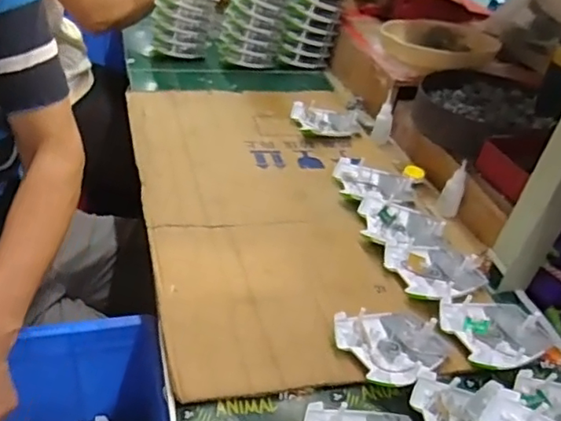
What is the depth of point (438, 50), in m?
0.927
